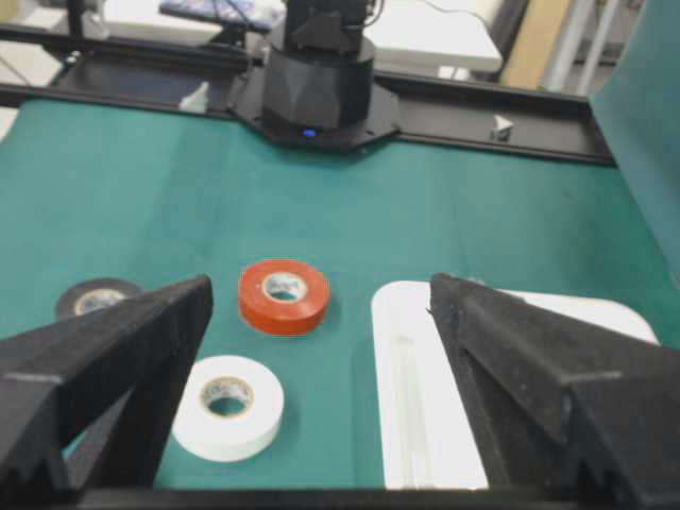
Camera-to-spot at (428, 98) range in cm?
Approximately 91.2 cm.
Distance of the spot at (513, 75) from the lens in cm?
Approximately 232.2 cm.
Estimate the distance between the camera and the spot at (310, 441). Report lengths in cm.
Approximately 45.8 cm.
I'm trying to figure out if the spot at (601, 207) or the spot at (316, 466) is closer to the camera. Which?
The spot at (316, 466).
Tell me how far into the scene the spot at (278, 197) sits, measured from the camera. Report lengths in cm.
Approximately 68.3 cm.
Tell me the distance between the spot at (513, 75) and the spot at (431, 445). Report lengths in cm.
Approximately 207.1 cm.
